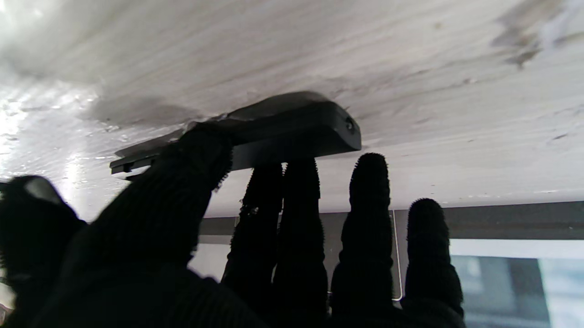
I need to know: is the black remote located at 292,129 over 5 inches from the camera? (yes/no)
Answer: No.
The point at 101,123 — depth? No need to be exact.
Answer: Around 4 inches.
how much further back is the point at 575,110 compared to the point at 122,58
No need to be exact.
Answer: Around 1 inch.
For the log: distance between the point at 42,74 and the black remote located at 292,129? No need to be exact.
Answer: Around 3 inches.
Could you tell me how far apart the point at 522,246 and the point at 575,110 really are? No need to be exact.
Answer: Around 16 inches.
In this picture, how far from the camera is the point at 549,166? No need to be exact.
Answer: Around 7 inches.
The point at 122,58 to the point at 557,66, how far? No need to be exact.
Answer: Around 5 inches.
